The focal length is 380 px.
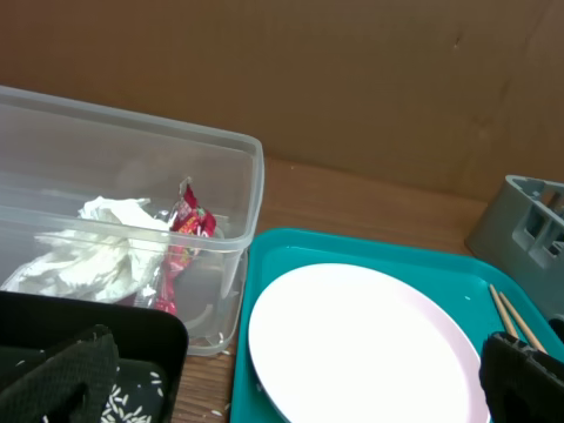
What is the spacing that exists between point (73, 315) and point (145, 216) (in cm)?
9.3

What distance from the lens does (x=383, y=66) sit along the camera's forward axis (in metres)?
0.540

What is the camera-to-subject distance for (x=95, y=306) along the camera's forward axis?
0.246m

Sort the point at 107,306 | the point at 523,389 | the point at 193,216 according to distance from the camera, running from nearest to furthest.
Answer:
the point at 523,389 → the point at 107,306 → the point at 193,216

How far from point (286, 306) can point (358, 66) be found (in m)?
0.380

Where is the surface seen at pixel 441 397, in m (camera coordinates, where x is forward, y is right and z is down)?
(0.279, 0.120, 0.140)

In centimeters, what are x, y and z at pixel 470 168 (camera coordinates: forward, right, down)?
(61.3, 31.2, -7.1)

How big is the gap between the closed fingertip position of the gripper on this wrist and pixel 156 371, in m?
0.201

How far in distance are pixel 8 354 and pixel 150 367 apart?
88 mm

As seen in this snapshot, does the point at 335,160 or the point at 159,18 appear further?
the point at 335,160

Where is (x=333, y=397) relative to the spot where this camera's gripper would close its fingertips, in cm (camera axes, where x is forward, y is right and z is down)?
(16.7, 3.2, 9.5)

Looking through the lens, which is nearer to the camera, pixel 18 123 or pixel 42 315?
pixel 42 315

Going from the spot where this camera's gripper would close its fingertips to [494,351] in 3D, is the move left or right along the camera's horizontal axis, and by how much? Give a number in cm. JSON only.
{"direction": "right", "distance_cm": 4.7}

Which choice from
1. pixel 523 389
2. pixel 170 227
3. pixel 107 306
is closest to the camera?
pixel 523 389

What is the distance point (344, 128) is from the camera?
590mm

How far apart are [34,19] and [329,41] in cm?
41.0

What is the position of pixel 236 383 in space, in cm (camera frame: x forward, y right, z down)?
(25.3, -3.0, 11.4)

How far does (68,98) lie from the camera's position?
0.595 meters

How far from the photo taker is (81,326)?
0.251 metres

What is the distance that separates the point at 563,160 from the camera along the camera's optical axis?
599 millimetres

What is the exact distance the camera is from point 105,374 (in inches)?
3.64

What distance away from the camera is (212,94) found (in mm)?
577

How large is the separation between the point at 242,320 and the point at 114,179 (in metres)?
0.213

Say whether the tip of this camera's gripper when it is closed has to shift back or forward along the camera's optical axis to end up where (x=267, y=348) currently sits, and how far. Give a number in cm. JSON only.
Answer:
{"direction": "forward", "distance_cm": 18.3}

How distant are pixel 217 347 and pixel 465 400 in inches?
7.42

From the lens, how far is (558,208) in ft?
1.608
